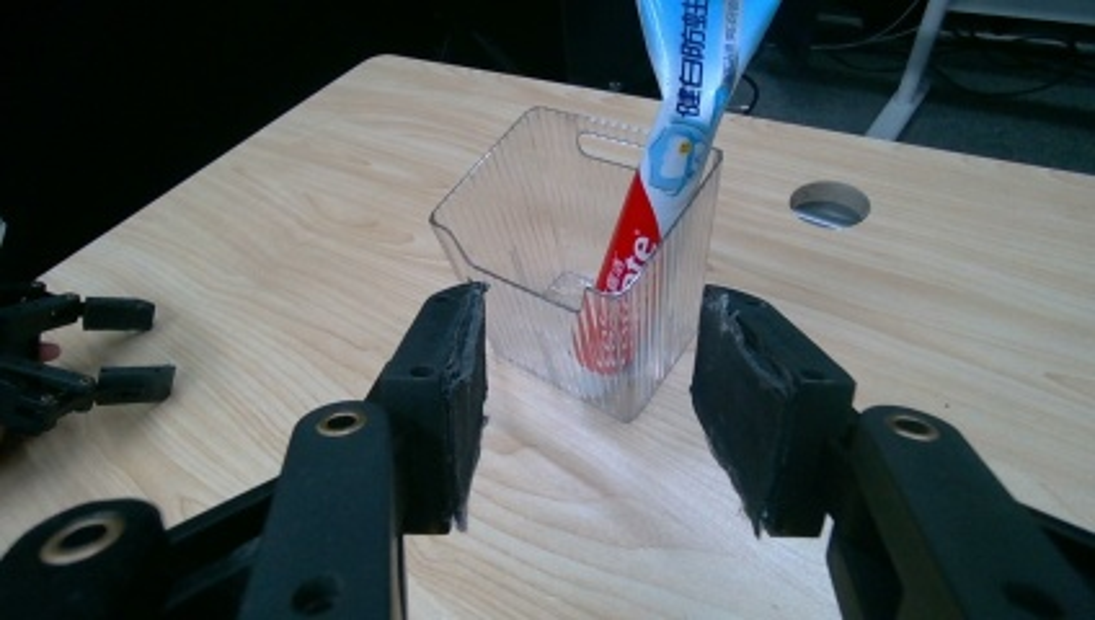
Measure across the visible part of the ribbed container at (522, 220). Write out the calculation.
Real size ≈ 13.9 cm
Edge pixels: (535, 373), (608, 120)
Size in pixels = √((608 - 535)² + (373 - 120)²) = 263 px
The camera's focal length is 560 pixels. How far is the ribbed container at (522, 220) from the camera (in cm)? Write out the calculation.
Depth = focal length × real size / size in pixels = 560 × 13.9 / 263 = 29.6 cm
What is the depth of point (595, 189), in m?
0.309
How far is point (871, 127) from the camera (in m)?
1.391
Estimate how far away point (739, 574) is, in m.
0.239
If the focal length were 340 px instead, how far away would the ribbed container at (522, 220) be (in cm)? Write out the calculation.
Depth = focal length × real size / size in pixels = 340 × 13.9 / 263 = 18.0 cm
